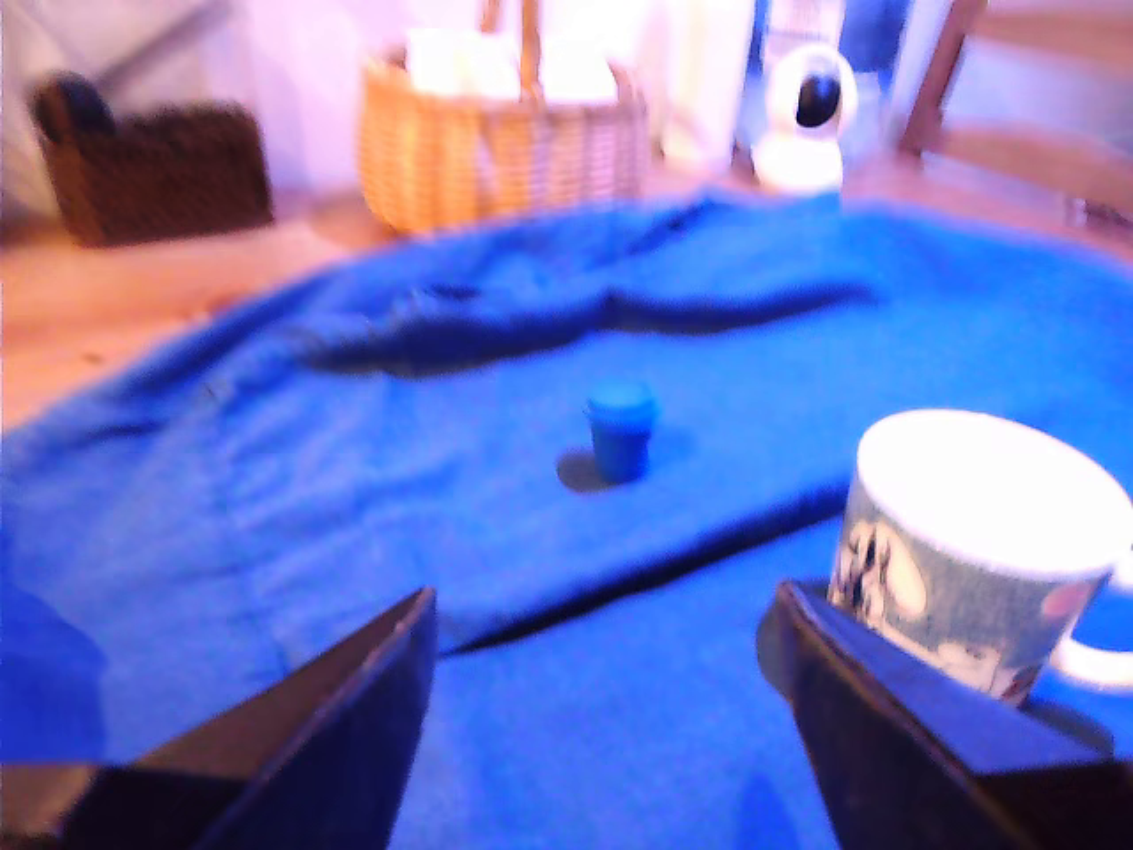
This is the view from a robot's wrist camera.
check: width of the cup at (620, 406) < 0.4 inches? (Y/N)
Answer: N
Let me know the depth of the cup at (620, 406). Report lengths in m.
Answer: 0.354 metres
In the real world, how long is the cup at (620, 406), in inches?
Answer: 1.9 inches
